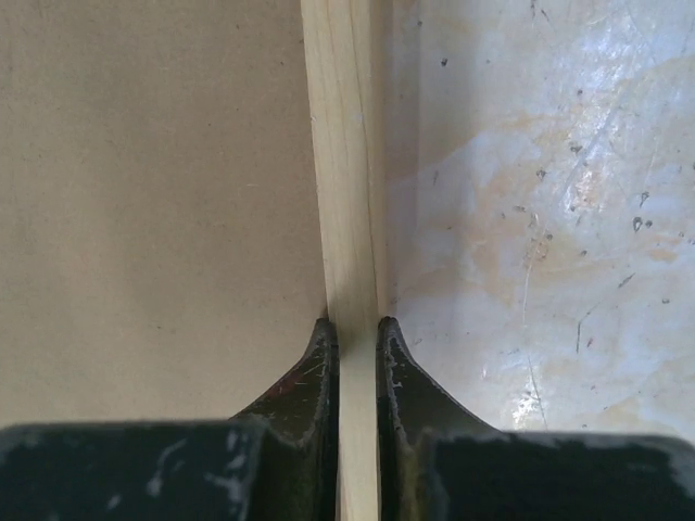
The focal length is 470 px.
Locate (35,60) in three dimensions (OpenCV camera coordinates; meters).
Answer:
(-0.088, -0.057, 0.137)

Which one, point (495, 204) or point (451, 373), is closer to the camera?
point (495, 204)

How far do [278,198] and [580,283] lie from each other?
3.56 inches

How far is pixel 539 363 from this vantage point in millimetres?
148

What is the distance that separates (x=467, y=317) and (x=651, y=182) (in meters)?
0.063

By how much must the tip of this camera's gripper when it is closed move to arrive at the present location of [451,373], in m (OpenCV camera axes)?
(0.030, 0.017, 0.010)

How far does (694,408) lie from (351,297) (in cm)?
11.6

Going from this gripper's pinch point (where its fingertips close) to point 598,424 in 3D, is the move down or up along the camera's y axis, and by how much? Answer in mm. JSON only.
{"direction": "down", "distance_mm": 35}

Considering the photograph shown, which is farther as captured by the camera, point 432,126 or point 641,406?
point 641,406

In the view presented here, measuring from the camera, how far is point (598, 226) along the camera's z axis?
0.122 meters

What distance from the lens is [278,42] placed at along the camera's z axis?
11.8 centimetres

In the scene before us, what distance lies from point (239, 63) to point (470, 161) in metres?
0.065

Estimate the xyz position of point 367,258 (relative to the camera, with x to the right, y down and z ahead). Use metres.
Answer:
(0.006, 0.000, 0.129)

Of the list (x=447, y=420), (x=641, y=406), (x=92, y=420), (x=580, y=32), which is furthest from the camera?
(x=92, y=420)

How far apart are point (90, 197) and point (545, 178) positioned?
0.138 metres

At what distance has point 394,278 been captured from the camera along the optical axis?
144mm

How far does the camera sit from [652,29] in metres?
0.098

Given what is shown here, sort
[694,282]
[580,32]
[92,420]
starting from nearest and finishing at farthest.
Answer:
[580,32]
[694,282]
[92,420]

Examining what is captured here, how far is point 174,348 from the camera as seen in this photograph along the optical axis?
0.178m

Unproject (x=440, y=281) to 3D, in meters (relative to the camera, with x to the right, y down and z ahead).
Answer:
(0.028, 0.006, 0.141)

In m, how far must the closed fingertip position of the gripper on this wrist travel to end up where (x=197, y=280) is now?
0.058

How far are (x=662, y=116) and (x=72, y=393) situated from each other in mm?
236

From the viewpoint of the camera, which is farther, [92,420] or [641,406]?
[92,420]

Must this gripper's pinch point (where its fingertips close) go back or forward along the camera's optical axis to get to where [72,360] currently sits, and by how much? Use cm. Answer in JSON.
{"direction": "forward", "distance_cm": 4.8}

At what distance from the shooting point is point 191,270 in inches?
6.22

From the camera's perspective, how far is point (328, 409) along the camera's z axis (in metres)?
0.080

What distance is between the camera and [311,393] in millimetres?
87
